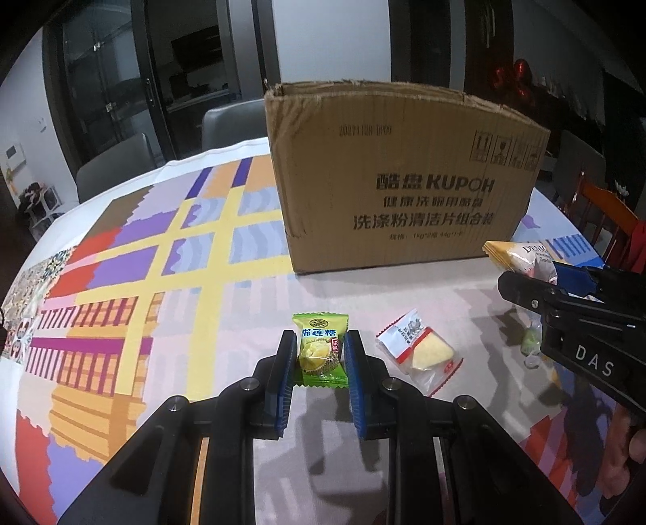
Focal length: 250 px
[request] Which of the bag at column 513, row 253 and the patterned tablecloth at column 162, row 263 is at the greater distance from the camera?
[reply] the patterned tablecloth
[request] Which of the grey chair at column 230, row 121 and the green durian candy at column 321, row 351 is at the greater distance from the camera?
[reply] the grey chair
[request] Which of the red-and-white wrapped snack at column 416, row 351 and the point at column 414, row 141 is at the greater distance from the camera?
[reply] the red-and-white wrapped snack at column 416, row 351
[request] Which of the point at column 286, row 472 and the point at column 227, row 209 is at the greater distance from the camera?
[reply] the point at column 227, row 209
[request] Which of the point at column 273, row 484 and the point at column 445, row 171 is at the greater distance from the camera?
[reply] the point at column 445, row 171
